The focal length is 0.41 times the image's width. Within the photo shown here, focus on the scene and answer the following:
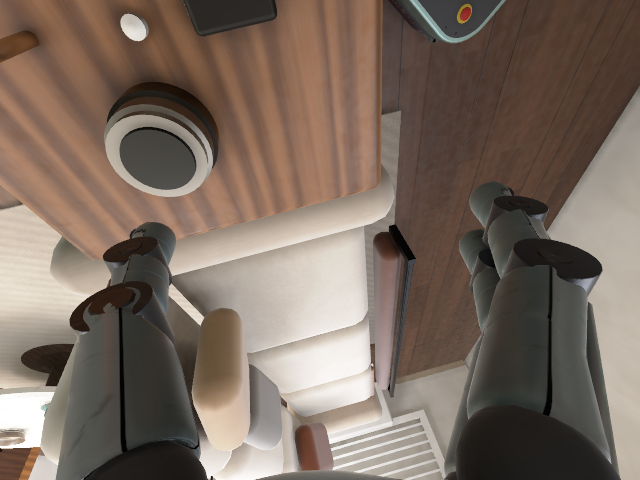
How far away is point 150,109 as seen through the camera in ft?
1.123

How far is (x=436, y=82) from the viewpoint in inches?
49.12

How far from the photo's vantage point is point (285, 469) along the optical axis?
188.4cm

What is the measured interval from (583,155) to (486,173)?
26.46 inches

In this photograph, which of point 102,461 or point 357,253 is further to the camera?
point 357,253

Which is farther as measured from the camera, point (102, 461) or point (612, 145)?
point (612, 145)

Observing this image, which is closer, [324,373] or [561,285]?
[561,285]

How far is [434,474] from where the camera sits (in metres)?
3.601

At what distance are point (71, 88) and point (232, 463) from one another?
1.477m

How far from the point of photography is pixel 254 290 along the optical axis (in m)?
1.087

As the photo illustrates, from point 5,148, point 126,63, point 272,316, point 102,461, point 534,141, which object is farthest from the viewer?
point 534,141

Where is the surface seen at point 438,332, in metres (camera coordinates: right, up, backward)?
(1.446, -1.129, -3.392)

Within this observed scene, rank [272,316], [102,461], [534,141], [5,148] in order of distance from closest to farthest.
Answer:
[102,461] < [5,148] < [272,316] < [534,141]

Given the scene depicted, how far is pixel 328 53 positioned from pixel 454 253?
2.169m

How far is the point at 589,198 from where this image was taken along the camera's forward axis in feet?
6.217

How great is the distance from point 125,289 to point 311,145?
1.496 ft

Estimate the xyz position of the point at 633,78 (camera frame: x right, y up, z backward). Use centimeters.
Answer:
(163.1, 84.0, -144.6)

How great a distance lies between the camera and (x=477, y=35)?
1147mm

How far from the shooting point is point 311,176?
1.776 feet

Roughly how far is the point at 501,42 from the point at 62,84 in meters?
1.523

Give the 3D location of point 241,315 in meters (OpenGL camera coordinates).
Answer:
(-0.336, -0.324, -1.191)

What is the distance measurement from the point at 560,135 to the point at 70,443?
222.1 cm

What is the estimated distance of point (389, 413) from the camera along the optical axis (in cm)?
379.6
